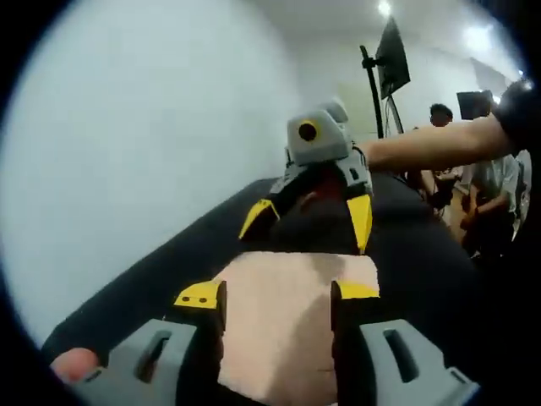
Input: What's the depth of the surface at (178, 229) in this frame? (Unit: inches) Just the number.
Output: 18.7
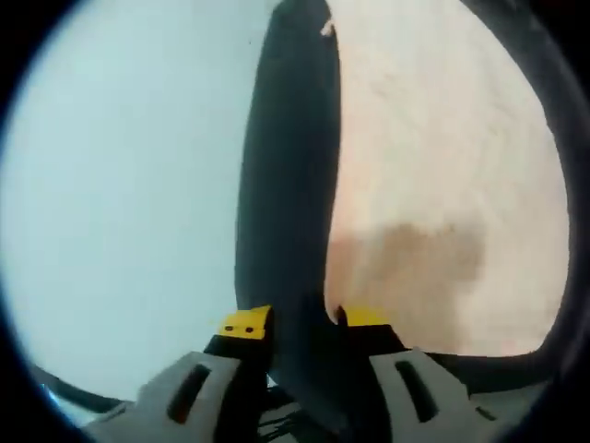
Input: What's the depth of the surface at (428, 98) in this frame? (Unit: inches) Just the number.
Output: 3.9
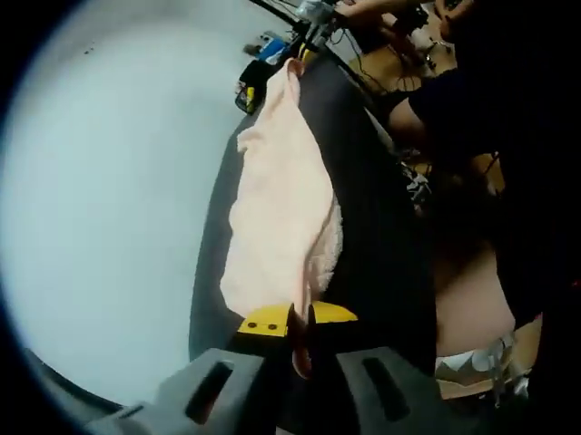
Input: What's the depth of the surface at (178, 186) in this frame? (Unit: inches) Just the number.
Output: 27.0
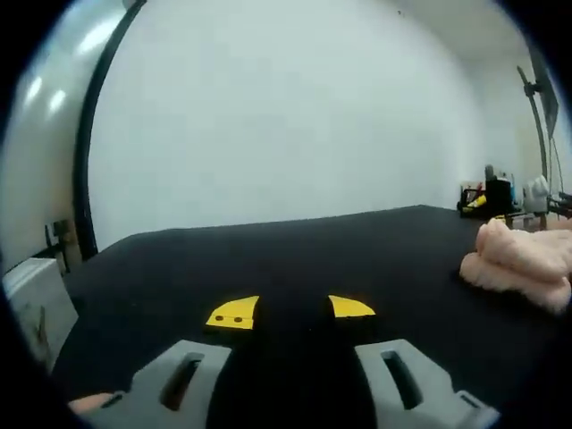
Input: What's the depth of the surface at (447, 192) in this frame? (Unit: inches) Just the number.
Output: 32.5
